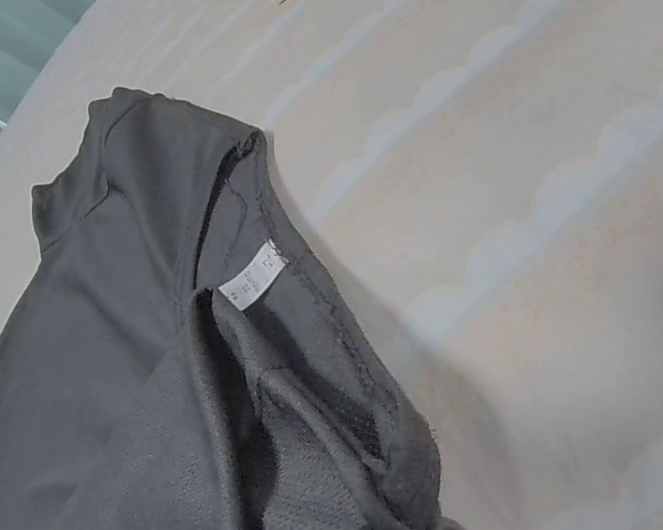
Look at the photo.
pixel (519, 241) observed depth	12.5cm
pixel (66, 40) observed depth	101.5cm
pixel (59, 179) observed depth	40.3cm
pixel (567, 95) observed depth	13.4cm
